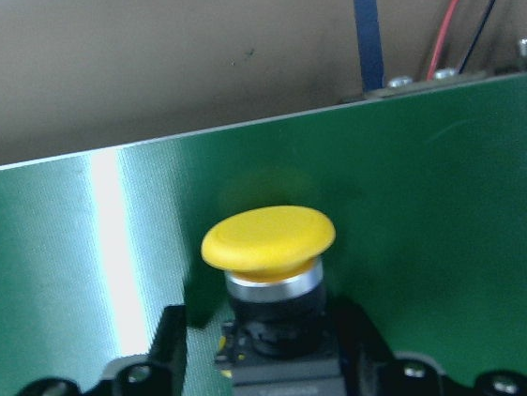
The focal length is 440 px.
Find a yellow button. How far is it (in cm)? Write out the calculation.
Location: (265, 243)
Edge pixels: (203, 256), (333, 230)
Apparent size = √((333 - 203)² + (256 - 230)²) = 133 px
Real size ≈ 4.0 cm
Depth = focal length · real size / apparent size = 440 · 4.0 / 133 = 13.2 cm
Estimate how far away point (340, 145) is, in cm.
14.3
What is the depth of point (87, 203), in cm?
15.6
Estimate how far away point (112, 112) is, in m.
0.22
